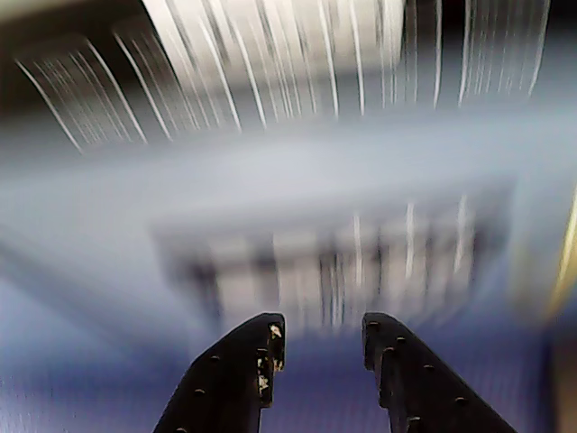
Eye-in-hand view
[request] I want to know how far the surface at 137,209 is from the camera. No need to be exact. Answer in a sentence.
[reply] The camera is separated from the surface at 137,209 by 292 mm.
